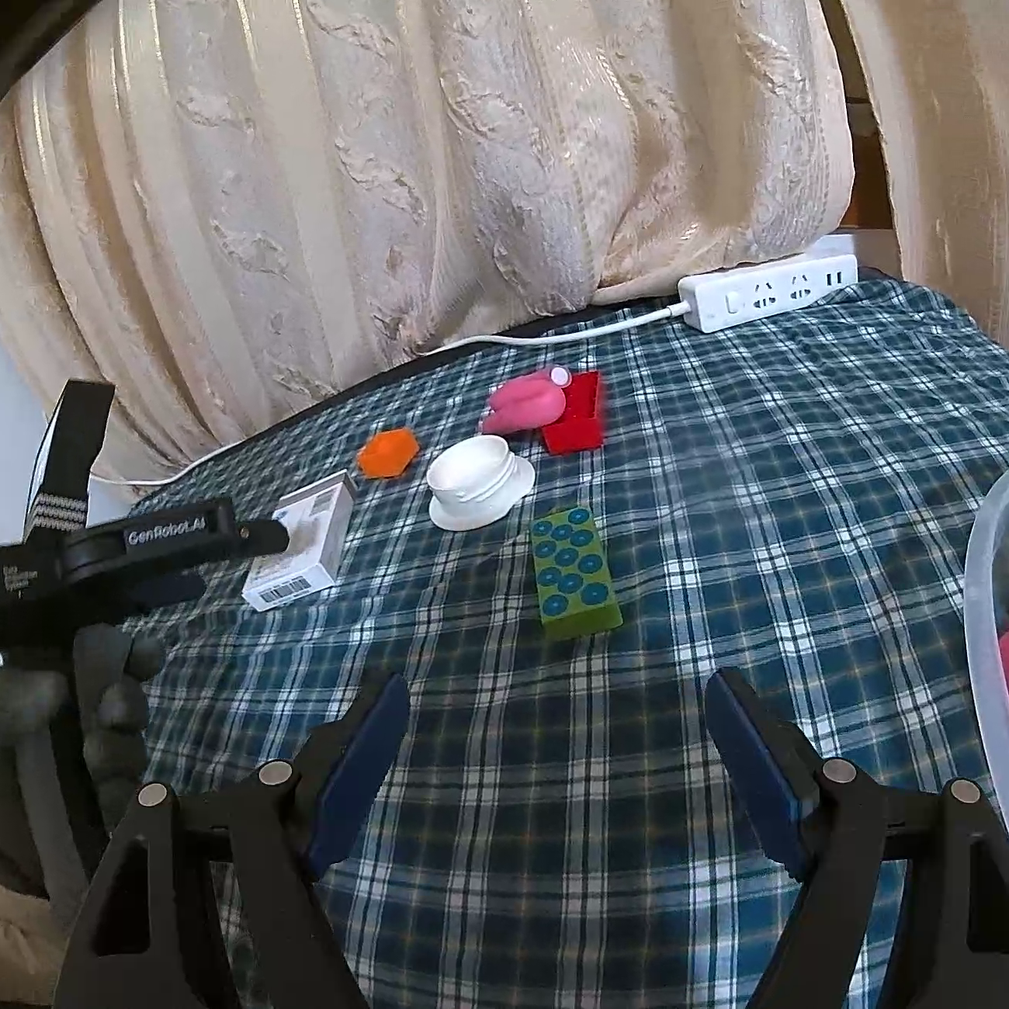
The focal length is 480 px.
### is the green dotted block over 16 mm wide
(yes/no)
Yes.

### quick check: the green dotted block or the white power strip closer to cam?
green dotted block

